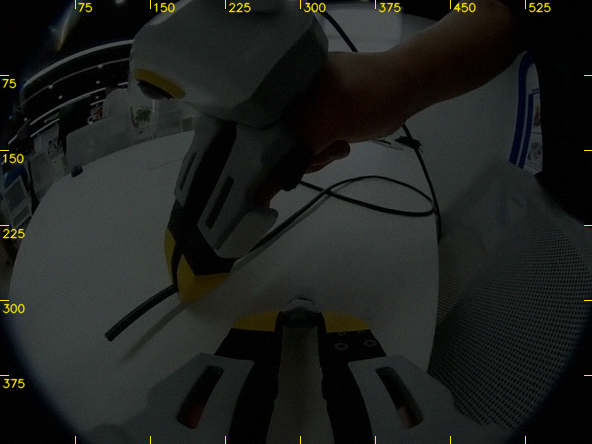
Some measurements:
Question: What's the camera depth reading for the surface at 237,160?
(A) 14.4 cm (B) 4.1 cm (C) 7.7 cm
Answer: C

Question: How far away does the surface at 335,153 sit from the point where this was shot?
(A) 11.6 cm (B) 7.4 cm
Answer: A

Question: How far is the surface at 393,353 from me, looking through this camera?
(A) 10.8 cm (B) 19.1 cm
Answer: A

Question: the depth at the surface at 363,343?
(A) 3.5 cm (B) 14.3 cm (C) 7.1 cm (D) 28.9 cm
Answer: C

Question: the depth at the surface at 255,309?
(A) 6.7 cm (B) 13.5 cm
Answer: B

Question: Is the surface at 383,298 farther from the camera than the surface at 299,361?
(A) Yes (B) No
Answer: A

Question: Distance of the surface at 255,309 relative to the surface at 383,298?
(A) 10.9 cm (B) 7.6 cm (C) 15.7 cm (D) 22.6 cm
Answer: A

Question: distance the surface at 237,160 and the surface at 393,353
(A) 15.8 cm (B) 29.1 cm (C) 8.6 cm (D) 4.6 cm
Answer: A

